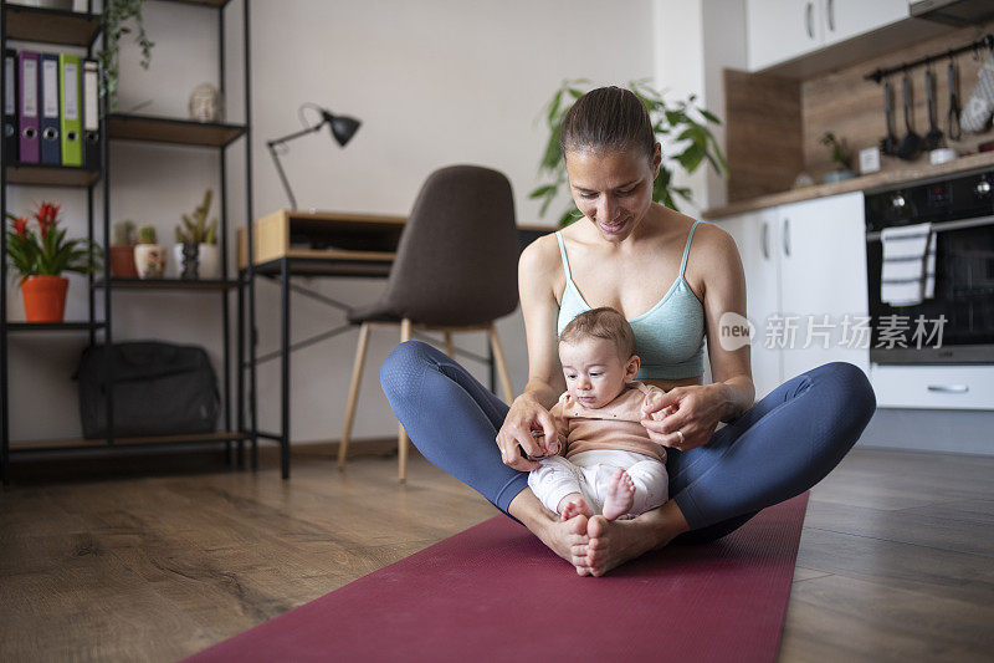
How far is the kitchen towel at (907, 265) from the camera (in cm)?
343.6
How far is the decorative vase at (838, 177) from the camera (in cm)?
414.1
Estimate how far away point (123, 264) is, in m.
3.277
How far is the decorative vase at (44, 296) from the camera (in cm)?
310.5
